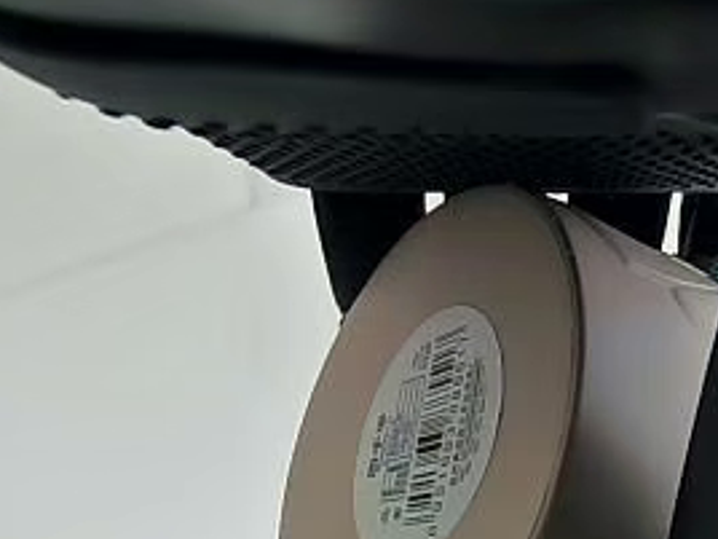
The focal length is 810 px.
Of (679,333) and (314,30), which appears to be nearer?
(314,30)

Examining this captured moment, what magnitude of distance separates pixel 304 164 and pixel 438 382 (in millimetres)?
29

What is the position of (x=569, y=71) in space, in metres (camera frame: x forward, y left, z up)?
(0.061, -0.016, 0.015)

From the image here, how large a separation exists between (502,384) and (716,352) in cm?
2.6

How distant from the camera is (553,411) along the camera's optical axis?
7.9 cm

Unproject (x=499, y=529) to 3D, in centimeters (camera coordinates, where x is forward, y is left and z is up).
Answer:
(8.0, -1.4, -2.6)

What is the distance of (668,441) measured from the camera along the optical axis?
8.0 cm

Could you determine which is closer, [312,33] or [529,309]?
[312,33]

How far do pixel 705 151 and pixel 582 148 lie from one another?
1.2 centimetres

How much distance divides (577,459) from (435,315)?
0.106 feet

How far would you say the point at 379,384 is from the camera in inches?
4.32

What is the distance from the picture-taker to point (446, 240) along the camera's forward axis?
0.349 ft

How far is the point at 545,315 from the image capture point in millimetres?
85

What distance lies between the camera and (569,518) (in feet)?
0.249

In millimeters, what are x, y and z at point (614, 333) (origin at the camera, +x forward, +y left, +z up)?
(82, -27, -7)

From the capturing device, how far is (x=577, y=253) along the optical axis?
0.287ft

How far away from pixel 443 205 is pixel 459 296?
1.6 centimetres

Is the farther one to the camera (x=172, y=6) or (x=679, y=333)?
(x=679, y=333)

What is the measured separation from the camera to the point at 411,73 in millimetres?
63

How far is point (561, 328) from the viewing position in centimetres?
8.3
